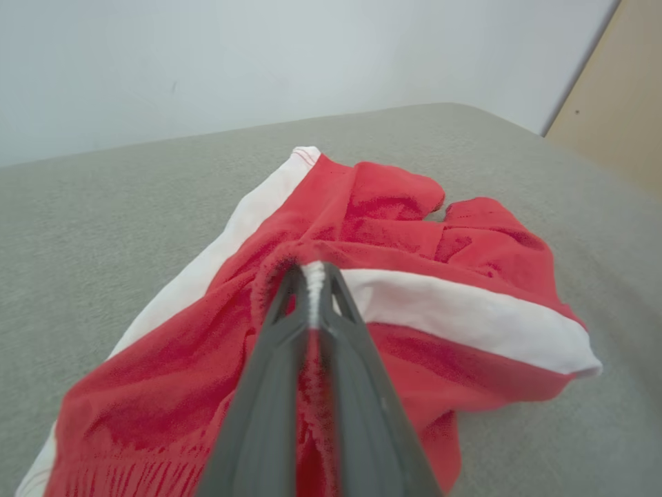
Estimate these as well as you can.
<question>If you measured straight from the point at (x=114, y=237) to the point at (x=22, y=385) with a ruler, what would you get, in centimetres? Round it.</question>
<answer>11cm.</answer>
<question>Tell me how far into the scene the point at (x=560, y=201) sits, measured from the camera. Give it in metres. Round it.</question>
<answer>0.40m.</answer>
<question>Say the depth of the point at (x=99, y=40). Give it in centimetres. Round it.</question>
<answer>38cm.</answer>
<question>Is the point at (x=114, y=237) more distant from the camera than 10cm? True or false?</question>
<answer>True.</answer>
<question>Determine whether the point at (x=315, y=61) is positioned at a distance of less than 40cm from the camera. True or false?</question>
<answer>False.</answer>
